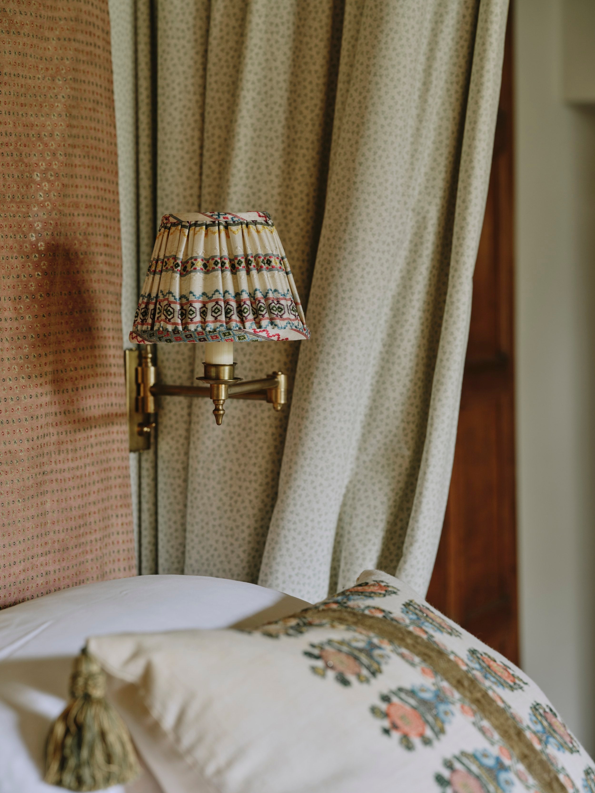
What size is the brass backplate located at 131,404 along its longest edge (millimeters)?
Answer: Along its longest axis, the brass backplate located at 131,404 measures 130 mm.
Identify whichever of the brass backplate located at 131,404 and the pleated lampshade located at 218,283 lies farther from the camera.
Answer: Comparing how far the brass backplate located at 131,404 and the pleated lampshade located at 218,283 are from the camera, the farther is the brass backplate.
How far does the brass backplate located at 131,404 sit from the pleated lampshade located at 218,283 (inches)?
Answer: As the crow flies, the pleated lampshade located at 218,283 to the brass backplate located at 131,404 is 12.9 in.
